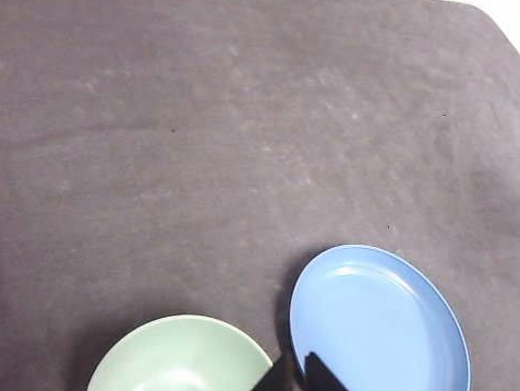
Query: What forward distance along the approach axis separates the fingertips from the plate at pixel (367, 311)? Reply in plain English.
Result: I'd say 34.5 centimeters.
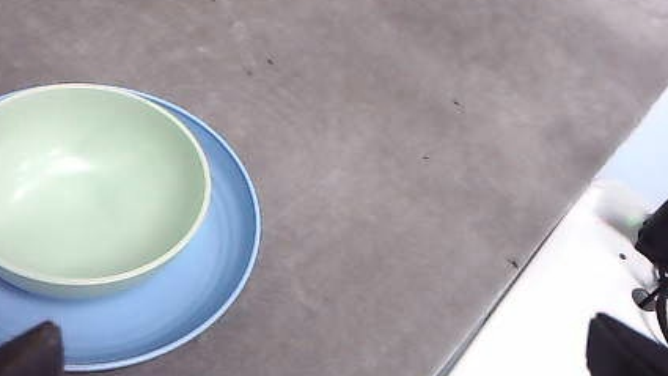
Query: What forward distance along the approach axis separates the fingertips from the bowl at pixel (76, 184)? Reply in plain English.
Result: I'd say 30.9 centimeters.
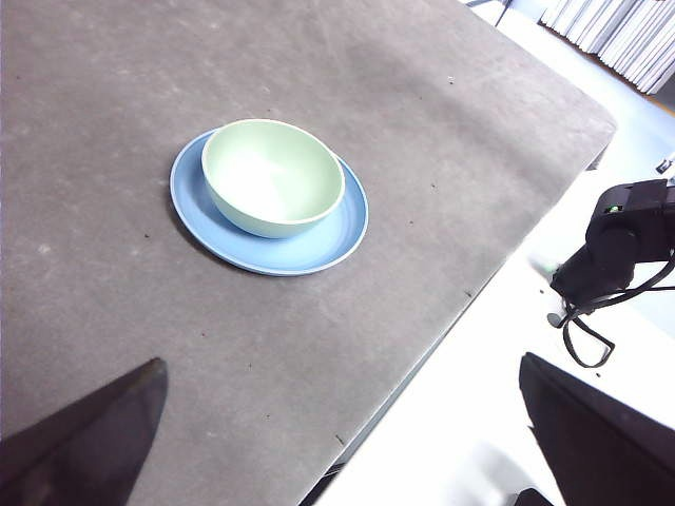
Query: What forward distance along the approach axis separates the fingertips from the plate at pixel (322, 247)? Reply in plain English.
Result: I'd say 35.1 centimeters.
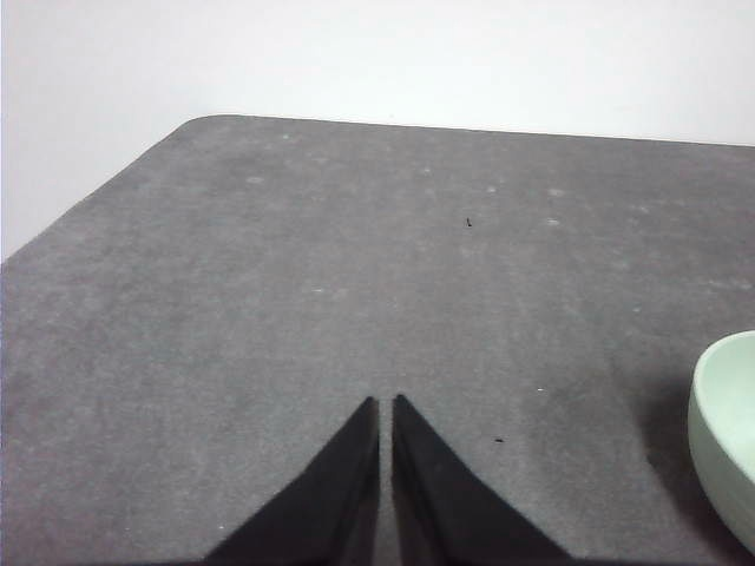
Query: What forward distance along the approach axis separates the fingertips from the bowl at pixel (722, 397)? Reply in plain English.
Result: I'd say 11.6 centimeters.
